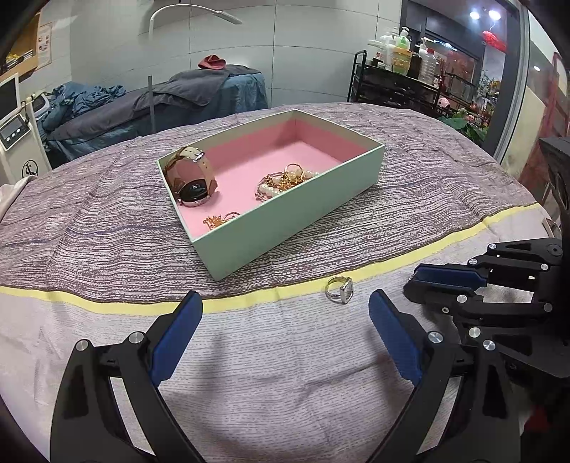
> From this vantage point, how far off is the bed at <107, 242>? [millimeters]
174 millimeters.
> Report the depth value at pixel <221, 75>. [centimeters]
68.8 centimeters.
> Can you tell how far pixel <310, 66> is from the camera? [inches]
41.1 inches.
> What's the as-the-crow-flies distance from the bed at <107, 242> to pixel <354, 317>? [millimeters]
241 millimeters.
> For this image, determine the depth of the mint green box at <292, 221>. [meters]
0.172 meters.
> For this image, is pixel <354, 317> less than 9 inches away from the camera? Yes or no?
Yes.
